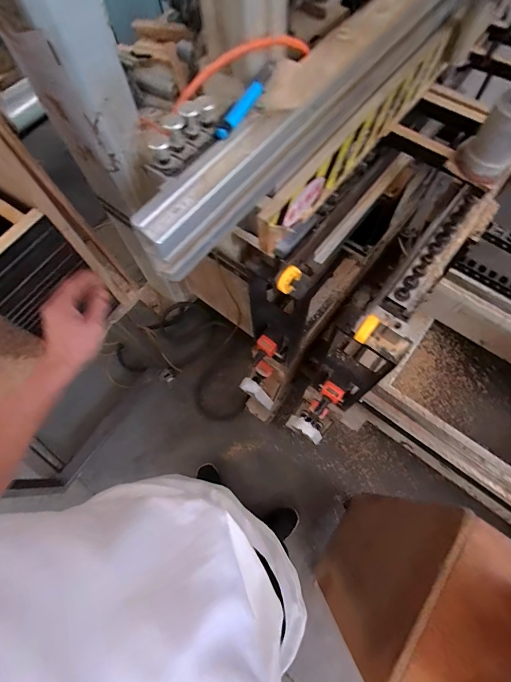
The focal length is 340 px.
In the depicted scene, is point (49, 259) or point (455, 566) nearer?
point (455, 566)

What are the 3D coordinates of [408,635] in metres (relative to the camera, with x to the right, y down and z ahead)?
(0.231, 0.443, 0.512)

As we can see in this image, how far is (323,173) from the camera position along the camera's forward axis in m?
0.523

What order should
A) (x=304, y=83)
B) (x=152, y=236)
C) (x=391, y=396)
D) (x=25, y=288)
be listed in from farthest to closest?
(x=391, y=396)
(x=25, y=288)
(x=304, y=83)
(x=152, y=236)

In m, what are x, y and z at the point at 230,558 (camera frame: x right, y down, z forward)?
(-0.025, 0.211, 0.330)

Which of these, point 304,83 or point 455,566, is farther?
point 455,566

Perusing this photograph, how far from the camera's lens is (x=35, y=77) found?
866 millimetres

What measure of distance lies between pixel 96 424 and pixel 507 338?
1785mm

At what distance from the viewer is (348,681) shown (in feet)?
3.688

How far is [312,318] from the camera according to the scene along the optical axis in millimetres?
1034

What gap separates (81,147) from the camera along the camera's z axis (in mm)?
1037

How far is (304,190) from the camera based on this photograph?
1.652 ft

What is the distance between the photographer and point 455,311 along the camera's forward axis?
4.751 feet

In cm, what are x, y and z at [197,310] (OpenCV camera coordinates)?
(-29.5, -15.4, 171.6)

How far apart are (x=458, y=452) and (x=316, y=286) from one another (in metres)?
0.726

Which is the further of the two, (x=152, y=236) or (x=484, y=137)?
(x=484, y=137)

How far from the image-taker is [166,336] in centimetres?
171.1

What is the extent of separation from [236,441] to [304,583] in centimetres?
57.1

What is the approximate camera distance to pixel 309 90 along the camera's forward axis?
370 mm

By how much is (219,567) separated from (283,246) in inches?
19.52

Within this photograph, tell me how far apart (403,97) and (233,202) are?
0.489 metres

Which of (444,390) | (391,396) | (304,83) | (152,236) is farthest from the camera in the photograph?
(444,390)

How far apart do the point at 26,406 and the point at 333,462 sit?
1.237 m
